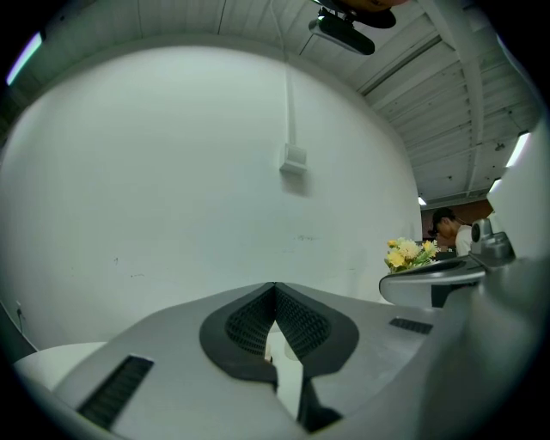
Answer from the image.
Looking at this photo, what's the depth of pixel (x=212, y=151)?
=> 0.343 m
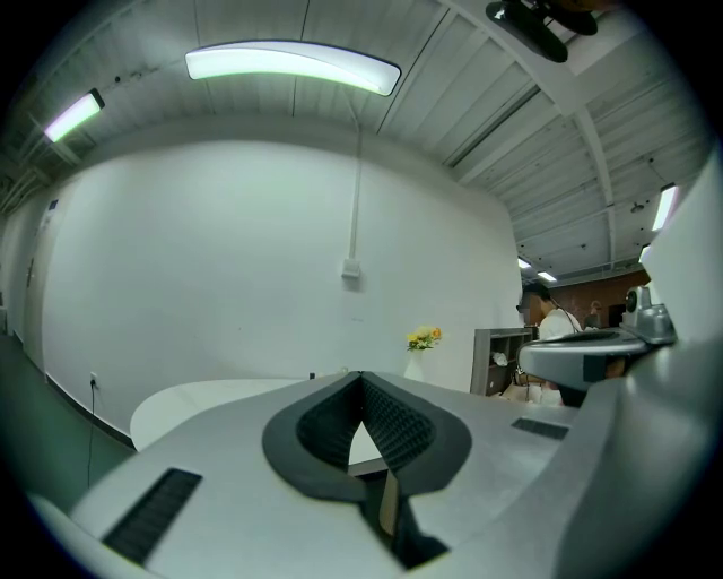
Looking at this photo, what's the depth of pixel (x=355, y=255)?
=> 0.929 m
